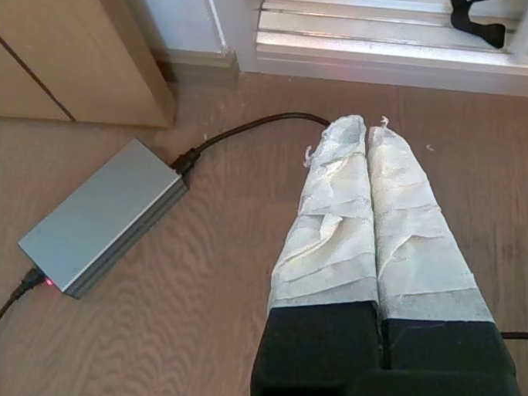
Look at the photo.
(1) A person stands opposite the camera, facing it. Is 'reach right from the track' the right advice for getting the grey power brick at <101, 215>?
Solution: yes
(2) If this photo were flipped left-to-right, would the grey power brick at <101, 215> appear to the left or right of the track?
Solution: right
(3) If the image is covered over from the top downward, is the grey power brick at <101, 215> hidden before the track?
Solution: no
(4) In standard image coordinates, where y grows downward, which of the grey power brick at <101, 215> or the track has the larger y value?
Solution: the grey power brick
